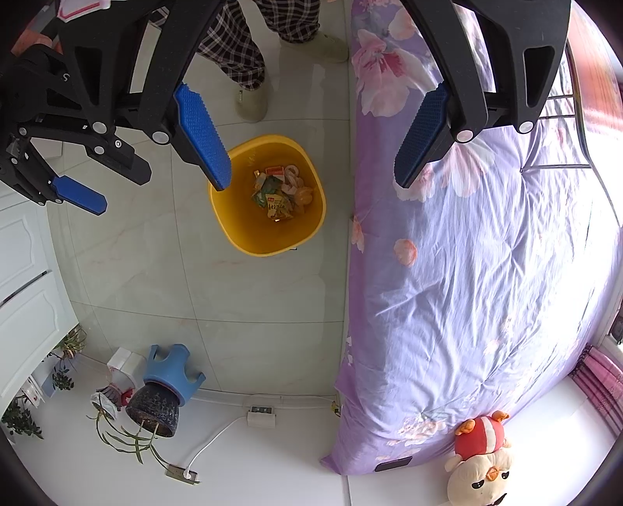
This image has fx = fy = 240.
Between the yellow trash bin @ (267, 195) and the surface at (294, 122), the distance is 31.7 cm.
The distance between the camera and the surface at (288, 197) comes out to 62.4 cm.
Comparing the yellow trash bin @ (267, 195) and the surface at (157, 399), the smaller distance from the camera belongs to the yellow trash bin @ (267, 195).
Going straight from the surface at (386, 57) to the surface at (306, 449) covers 136.9 cm.
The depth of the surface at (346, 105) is 70.5 cm.
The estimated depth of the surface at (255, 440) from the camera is 86.4 cm.
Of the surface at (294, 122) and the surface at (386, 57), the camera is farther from the surface at (294, 122).
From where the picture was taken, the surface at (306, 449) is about 82.9 cm away.
